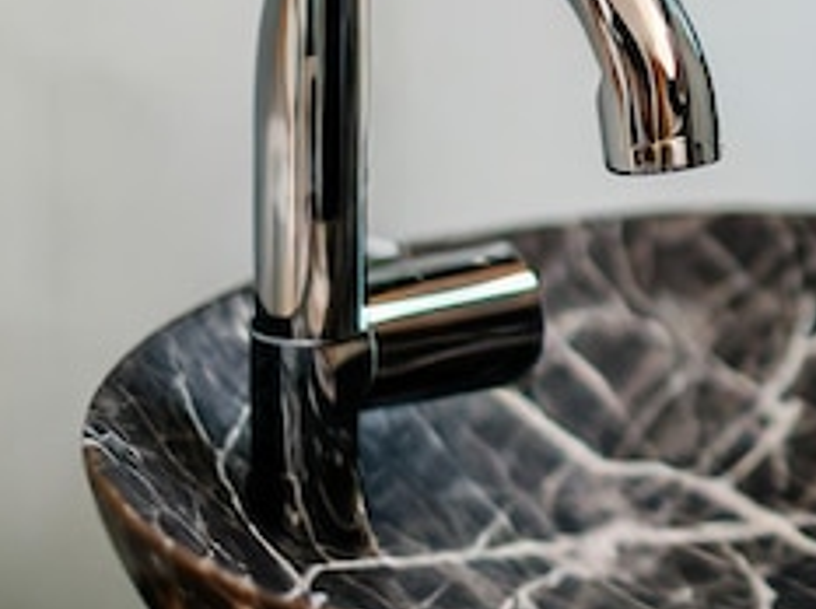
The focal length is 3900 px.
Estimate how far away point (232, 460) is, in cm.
113.8
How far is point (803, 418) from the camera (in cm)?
125.7
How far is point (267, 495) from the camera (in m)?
1.126
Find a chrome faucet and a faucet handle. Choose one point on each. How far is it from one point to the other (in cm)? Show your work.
Chrome faucet: pixel (320, 162), depth ~ 111.0 cm
Faucet handle: pixel (450, 320), depth ~ 115.0 cm
Difference across the image ~ 5.6 cm
Depth difference = 115.0 - 111.0 = 4.0 cm
Total distance = sqrt(difference across the image**2 + depth difference**2) = sqrt(5.6**2 + 4.0**2) = 6.9 cm
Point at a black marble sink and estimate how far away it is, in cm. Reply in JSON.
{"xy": [800, 551], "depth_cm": 121.4}
